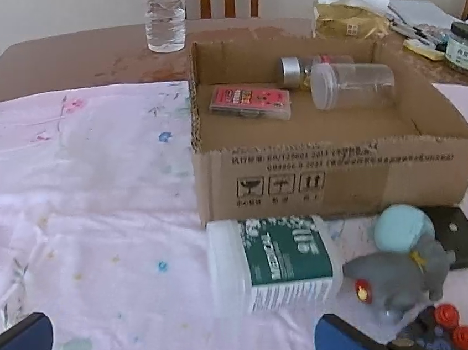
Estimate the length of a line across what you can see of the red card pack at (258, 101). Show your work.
True size ~ 8.6 cm
Edge pixels: (212, 97), (290, 105)
Size in pixels = sqrt((290 - 212)**2 + (105 - 97)**2) = 78 px
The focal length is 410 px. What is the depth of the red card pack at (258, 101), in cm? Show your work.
Distance from the camera = focal length * true size / size in pixels = 410 * 8.6 / 78 = 45.2 cm
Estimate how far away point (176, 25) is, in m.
0.590
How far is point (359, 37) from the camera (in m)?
0.593
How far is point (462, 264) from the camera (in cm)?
27.6
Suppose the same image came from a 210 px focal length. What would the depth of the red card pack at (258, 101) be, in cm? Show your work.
Distance from the camera = focal length * true size / size in pixels = 210 * 8.6 / 78 = 23.2 cm
